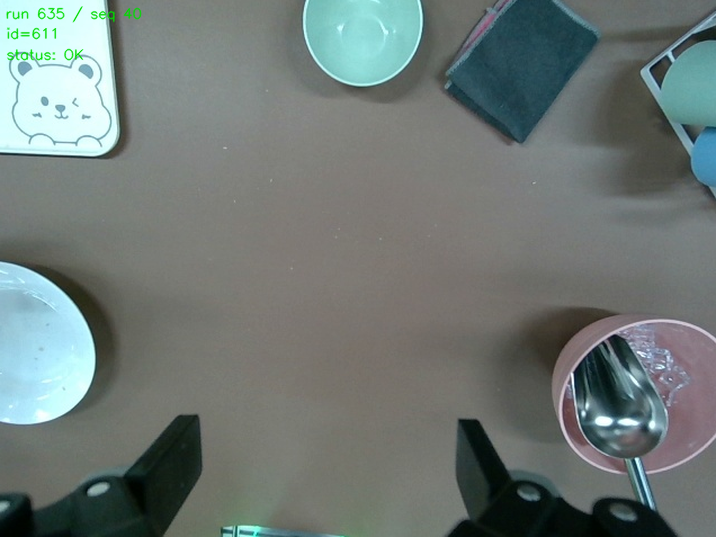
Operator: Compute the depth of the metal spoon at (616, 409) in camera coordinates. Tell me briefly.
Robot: 0.520 metres or so.
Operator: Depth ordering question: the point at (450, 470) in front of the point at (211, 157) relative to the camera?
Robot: No
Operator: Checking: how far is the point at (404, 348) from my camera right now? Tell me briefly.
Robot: I'd say 0.583 metres.
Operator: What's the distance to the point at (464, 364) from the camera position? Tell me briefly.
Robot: It's roughly 0.587 metres from the lens.
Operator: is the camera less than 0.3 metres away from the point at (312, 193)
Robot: No
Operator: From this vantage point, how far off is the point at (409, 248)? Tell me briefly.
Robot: Maybe 0.549 metres.
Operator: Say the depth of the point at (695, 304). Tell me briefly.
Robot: The camera is 0.559 metres from the point at (695, 304).
